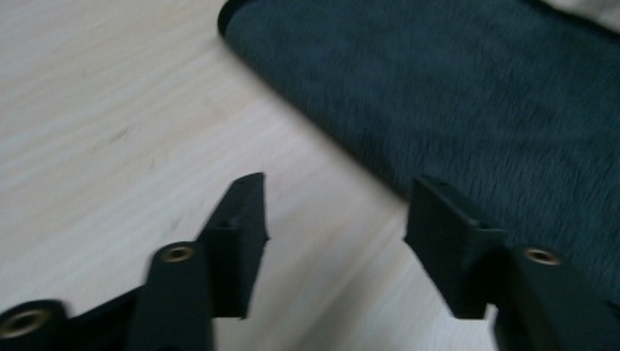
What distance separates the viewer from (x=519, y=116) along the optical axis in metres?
0.17

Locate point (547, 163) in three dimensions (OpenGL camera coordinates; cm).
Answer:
(11.3, 0.6, -14.9)

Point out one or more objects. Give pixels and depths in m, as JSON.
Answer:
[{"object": "pouch", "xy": [452, 94], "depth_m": 0.173}]

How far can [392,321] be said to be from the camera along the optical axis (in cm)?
12.0

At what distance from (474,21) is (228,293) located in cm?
22.5

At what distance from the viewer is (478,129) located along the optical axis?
0.16 meters

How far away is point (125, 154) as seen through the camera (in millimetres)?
150

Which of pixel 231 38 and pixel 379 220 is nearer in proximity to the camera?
pixel 379 220

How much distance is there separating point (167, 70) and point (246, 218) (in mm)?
139

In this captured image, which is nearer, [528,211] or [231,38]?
[528,211]

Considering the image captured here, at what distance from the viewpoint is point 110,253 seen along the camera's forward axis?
126mm

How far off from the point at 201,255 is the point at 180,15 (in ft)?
0.65

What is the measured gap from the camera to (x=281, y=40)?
183 millimetres

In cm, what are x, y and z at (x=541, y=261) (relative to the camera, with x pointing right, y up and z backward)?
(4.8, -1.8, -6.6)

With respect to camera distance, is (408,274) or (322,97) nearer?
(408,274)

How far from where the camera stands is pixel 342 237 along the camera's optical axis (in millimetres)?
135

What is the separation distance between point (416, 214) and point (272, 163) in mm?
77

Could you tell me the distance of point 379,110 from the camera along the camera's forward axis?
0.16 m
